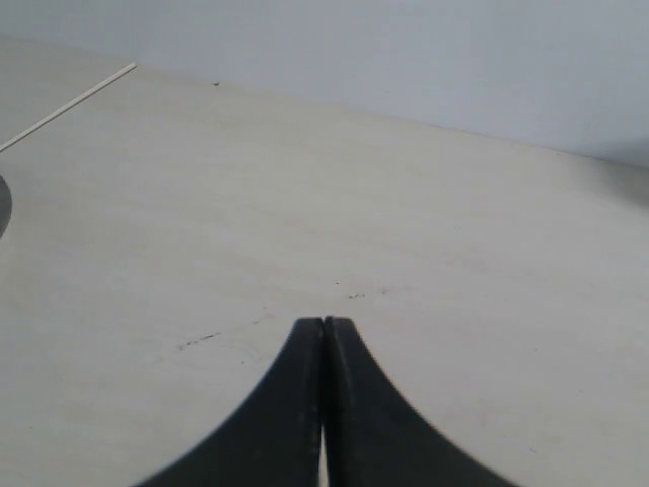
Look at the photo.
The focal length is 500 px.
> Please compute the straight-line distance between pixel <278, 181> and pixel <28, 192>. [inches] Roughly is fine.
About 8 in, straight-line.
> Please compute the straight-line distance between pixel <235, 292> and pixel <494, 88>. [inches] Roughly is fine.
About 16 in, straight-line.
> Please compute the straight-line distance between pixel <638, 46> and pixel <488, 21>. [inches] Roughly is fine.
About 6 in, straight-line.
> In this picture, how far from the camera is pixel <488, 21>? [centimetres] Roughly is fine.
It's 55 cm away.
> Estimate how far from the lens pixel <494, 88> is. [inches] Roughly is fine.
23 in.
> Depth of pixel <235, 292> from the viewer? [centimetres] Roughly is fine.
The depth is 36 cm.
